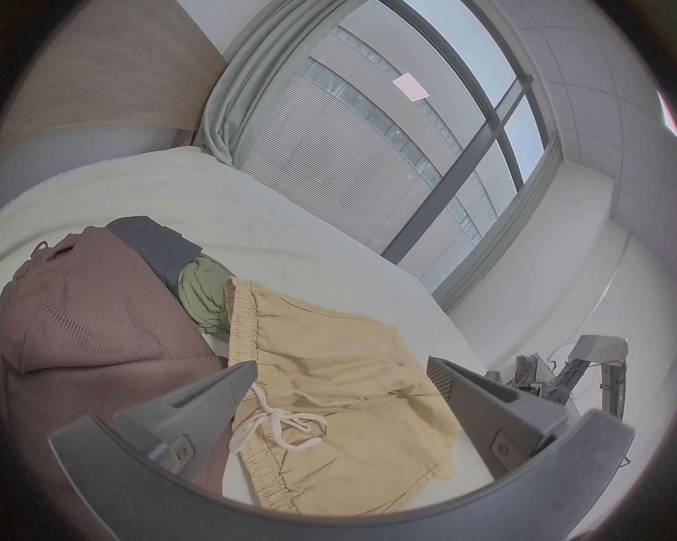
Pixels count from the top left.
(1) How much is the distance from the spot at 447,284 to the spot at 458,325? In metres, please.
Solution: I get 0.551m.
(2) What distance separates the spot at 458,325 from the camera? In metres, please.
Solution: Depth: 1.786m.
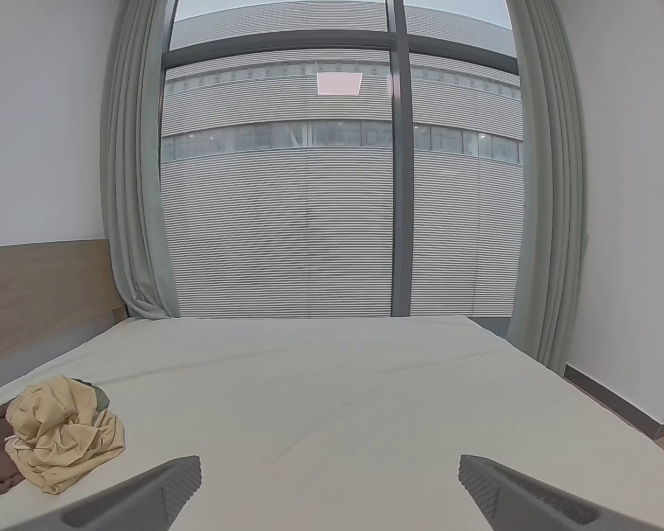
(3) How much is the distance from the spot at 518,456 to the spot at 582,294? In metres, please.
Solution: I get 1.484m.
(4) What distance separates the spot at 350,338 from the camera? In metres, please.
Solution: Depth: 1.111m.
